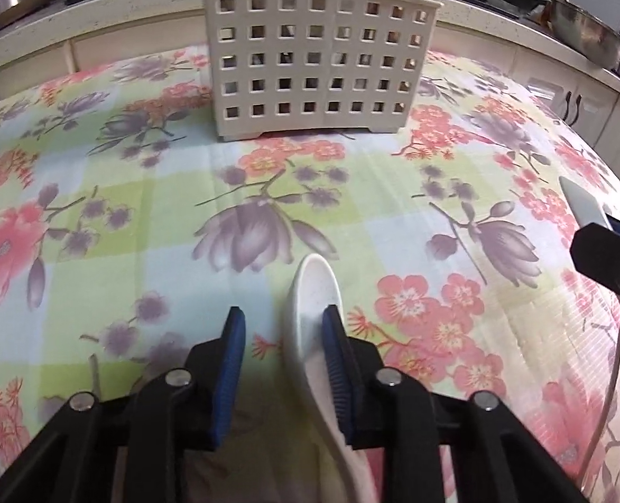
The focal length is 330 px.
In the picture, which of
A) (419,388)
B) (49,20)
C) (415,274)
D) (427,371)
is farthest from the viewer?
(49,20)

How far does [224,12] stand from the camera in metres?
0.14

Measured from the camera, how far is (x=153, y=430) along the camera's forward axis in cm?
5.7

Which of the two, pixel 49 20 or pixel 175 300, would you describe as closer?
pixel 175 300

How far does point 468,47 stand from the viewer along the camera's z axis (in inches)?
16.25

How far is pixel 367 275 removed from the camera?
0.15m

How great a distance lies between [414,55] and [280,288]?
6.68 inches

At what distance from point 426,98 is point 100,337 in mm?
329

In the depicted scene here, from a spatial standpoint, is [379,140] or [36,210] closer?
[36,210]

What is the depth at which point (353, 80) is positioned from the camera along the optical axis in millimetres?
188

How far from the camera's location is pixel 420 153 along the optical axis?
22.1 centimetres

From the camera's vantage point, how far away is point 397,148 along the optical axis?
22.1cm

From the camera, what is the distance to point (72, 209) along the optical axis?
0.526 ft

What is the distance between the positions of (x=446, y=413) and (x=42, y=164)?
0.29 m

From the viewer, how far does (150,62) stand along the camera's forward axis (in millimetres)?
304

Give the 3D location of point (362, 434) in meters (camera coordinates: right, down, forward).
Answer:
(0.013, 0.044, 0.069)

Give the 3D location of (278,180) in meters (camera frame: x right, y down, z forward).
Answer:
(-0.018, -0.042, 0.188)

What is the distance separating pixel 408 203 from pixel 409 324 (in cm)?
7.8

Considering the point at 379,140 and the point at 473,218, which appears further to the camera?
the point at 379,140

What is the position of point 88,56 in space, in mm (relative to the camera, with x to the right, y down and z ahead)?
(-281, -251, 291)

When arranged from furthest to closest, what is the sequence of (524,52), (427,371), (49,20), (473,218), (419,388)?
(524,52) → (49,20) → (473,218) → (427,371) → (419,388)

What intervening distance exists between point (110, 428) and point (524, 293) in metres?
0.20

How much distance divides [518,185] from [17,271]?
0.35 meters
